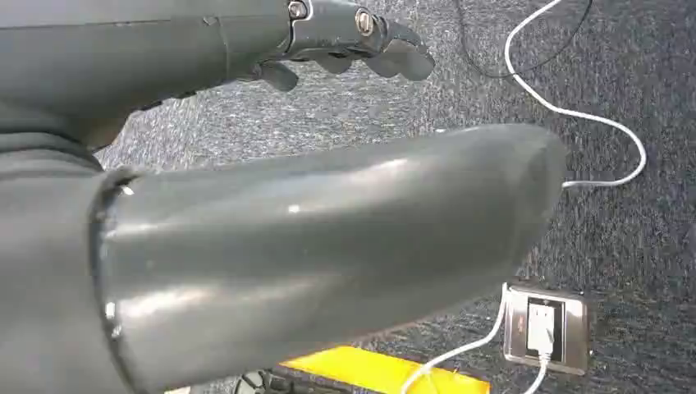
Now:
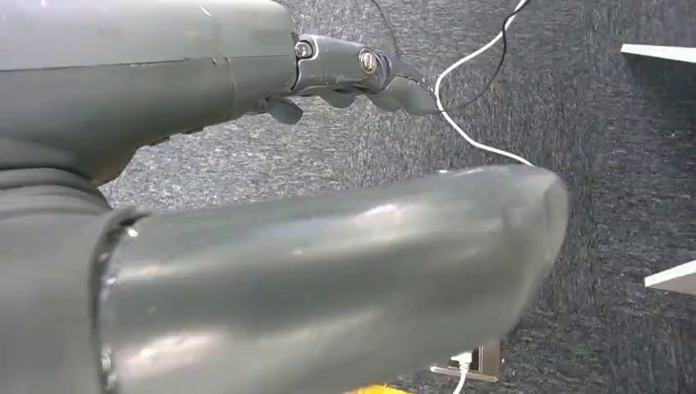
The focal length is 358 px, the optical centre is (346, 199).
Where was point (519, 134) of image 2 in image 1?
[611, 93]
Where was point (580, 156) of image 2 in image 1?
[693, 113]
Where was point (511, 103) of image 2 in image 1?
[600, 56]
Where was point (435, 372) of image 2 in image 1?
[510, 360]
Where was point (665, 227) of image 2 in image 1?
out of view
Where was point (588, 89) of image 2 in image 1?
out of view
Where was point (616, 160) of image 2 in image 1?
out of view
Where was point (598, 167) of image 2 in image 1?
out of view
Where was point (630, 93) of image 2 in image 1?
out of view
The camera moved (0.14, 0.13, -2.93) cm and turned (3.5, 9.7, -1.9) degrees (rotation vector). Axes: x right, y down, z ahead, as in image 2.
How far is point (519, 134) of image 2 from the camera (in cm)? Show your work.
Match in image 1: (611, 93)
Lens distortion: small
With the camera's turn undone = (611, 93) rotated by (-3.5, -9.7, 1.9) degrees = (527, 133)
Shift in x = 527 - 519 = 8 px, too small to triangulate
Estimated depth ≈ 72.2 cm
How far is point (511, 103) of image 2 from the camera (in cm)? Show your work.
Match in image 1: (600, 56)
Lens distortion: small
With the camera's turn undone = (600, 56) rotated by (-3.5, -9.7, 1.9) degrees = (518, 100)
Shift in x = 518 - 511 = 7 px, too small to triangulate
Estimated depth ≈ 74.8 cm
